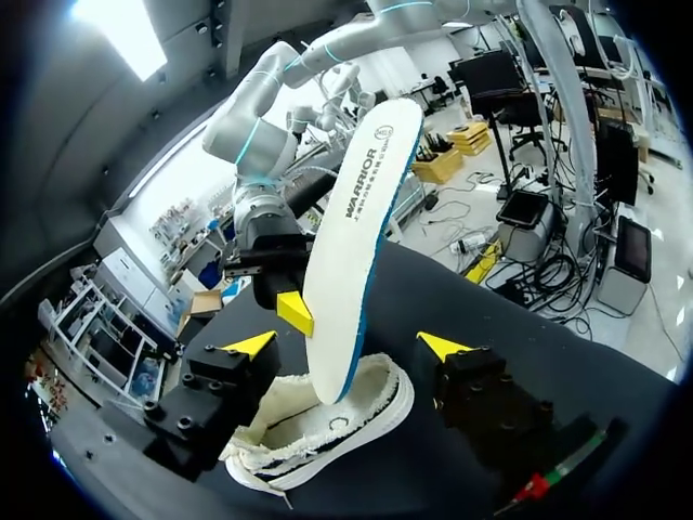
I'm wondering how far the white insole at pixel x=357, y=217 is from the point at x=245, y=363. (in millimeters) 105 millimeters
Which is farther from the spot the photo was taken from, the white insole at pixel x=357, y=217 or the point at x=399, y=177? the white insole at pixel x=357, y=217
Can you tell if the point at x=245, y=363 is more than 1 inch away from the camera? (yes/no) yes
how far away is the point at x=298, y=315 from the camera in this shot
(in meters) 0.181 meters
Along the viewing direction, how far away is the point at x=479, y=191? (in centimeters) 164.0 centimeters
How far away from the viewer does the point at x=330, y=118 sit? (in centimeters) 119.9 centimeters
